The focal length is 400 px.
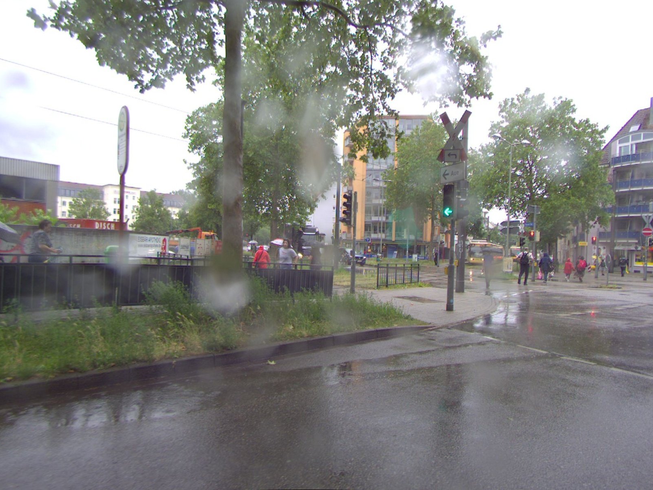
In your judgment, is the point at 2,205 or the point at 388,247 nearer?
the point at 2,205

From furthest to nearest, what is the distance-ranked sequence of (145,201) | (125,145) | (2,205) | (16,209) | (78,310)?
1. (145,201)
2. (16,209)
3. (2,205)
4. (125,145)
5. (78,310)

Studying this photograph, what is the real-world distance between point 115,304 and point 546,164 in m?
37.4

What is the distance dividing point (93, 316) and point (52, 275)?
3.55 feet

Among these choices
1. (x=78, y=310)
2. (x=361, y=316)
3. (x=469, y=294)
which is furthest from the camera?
(x=469, y=294)

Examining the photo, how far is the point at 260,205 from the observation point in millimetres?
42832

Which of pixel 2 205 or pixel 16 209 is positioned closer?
pixel 2 205

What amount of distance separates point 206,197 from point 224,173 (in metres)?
22.2

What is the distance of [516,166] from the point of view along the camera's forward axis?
1668 inches

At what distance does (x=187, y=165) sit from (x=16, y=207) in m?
10.1

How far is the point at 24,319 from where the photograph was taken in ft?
16.7

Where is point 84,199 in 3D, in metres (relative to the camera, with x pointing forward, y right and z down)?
(53.42, -32.98, -5.99)

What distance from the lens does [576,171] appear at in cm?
3518

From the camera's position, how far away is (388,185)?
181 ft

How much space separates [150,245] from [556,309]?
19.5 meters

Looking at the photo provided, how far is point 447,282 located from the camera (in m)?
10.5

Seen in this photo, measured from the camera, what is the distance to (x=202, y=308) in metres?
6.34

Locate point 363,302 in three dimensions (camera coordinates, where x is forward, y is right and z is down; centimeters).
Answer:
(882, 79, 121)

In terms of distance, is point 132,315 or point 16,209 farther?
point 16,209

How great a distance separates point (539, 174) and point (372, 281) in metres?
26.2

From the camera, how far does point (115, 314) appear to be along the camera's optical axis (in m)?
6.17

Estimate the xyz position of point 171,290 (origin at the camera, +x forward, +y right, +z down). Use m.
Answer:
(5.94, -2.34, 0.66)

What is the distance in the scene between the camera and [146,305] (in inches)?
232
